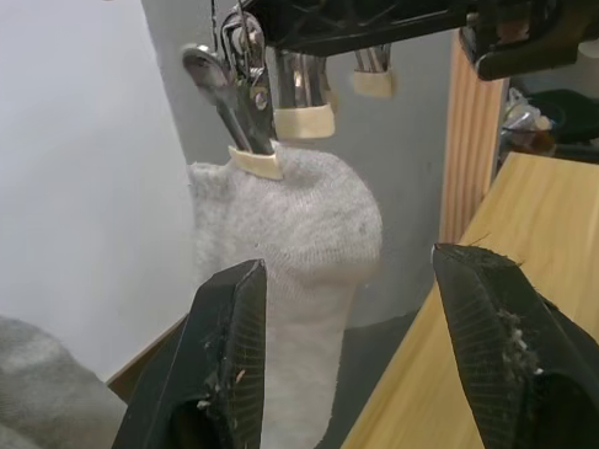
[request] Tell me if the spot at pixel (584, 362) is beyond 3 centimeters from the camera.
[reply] Yes
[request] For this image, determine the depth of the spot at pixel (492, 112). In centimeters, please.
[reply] 40.5 centimeters
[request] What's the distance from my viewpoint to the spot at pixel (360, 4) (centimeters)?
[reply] 11.9 centimeters
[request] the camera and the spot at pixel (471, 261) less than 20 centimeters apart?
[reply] Yes
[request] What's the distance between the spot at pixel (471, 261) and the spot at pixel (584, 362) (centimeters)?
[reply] 3.0 centimeters
